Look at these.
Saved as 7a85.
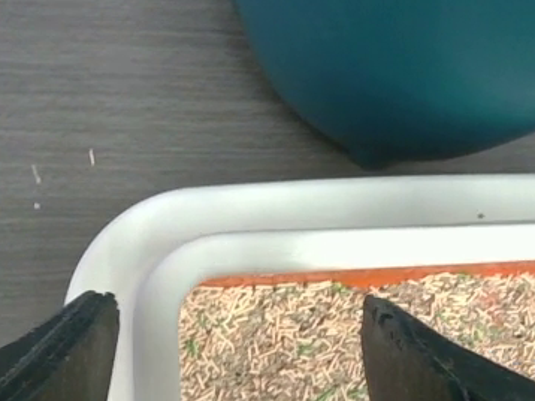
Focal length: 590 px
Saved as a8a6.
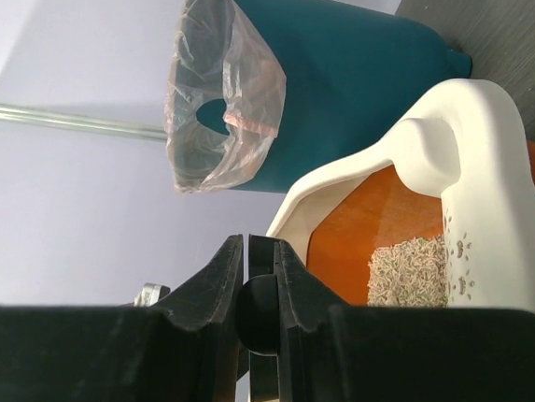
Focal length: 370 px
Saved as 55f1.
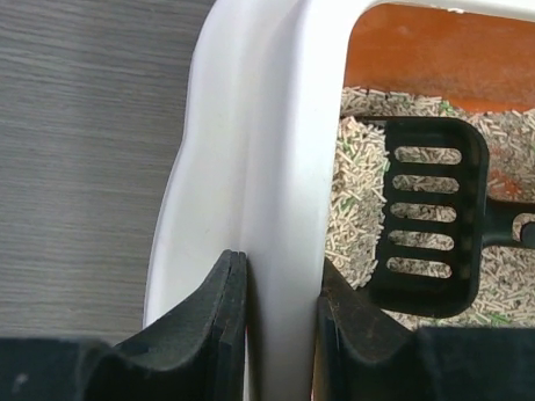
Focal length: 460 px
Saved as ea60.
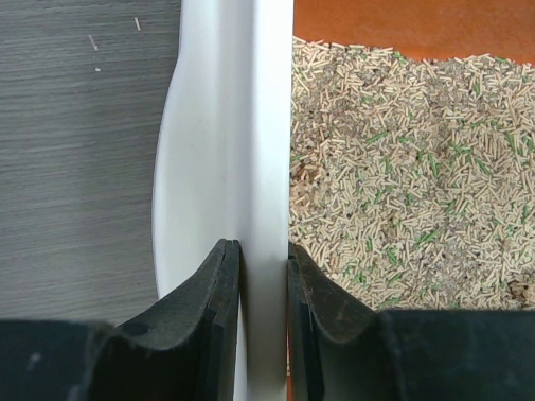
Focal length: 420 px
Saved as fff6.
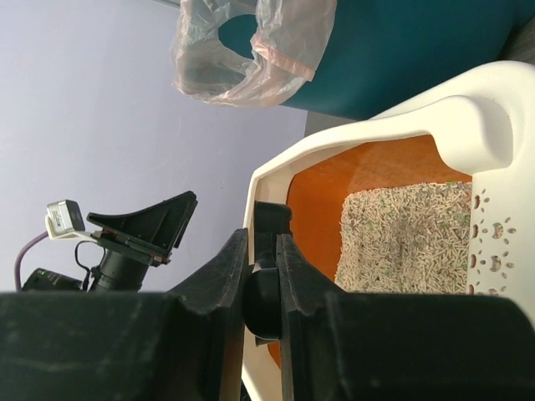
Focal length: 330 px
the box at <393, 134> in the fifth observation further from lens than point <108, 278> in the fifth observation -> Nope
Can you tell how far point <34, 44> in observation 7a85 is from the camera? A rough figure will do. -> 33 centimetres
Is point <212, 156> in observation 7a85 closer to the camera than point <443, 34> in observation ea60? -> Nope
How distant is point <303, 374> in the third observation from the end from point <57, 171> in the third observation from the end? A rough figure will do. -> 20 centimetres
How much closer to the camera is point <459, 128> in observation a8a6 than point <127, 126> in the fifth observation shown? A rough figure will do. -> 58 centimetres
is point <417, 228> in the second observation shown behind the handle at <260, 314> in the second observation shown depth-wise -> Yep
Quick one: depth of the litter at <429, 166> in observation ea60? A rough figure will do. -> 29 centimetres
